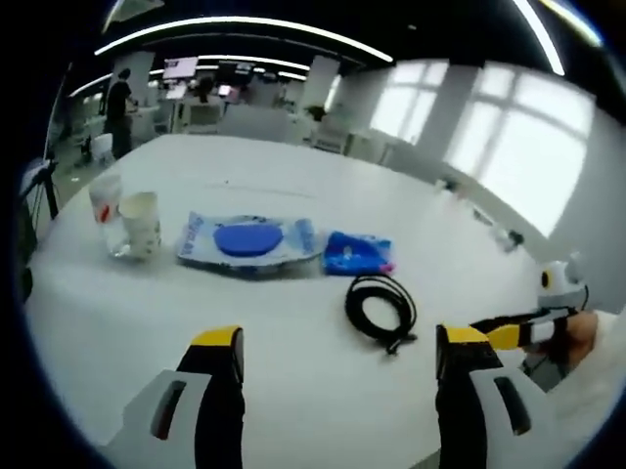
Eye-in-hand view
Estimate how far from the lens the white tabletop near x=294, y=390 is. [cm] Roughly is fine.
17 cm.

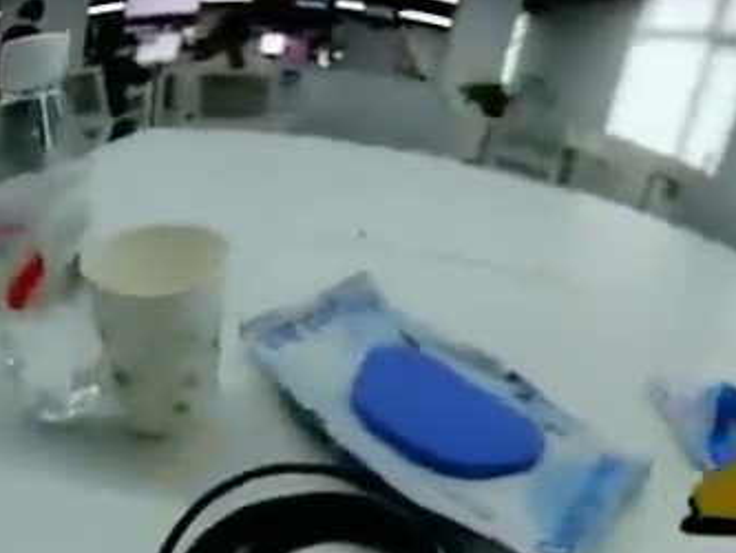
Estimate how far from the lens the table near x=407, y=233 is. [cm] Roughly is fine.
50 cm.

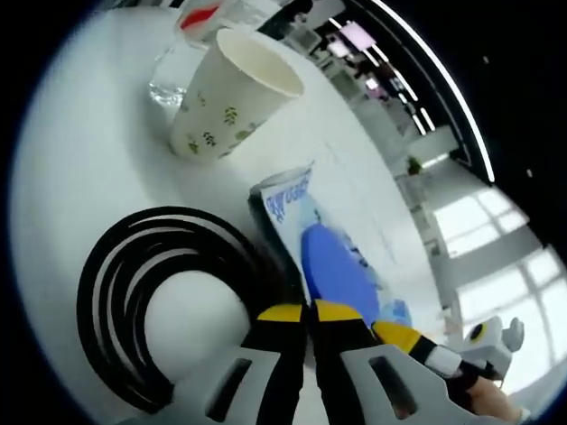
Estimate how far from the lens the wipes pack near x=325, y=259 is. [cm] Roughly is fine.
15 cm.

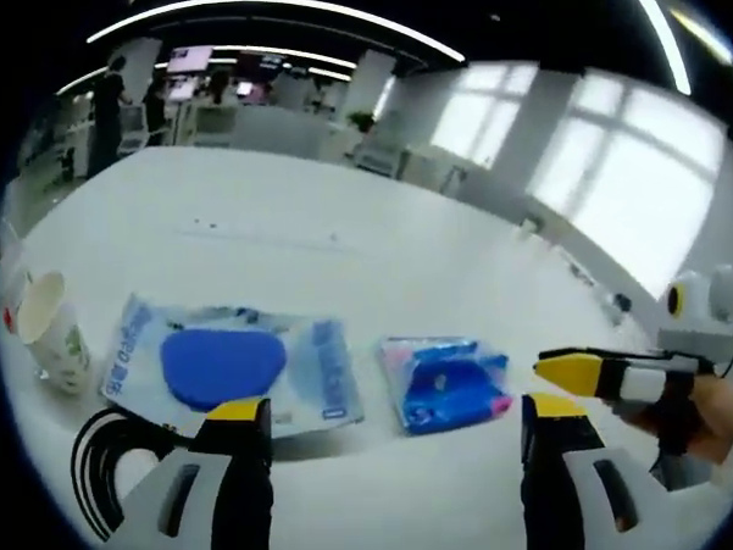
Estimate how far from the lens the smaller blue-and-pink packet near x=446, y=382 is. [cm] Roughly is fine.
23 cm.

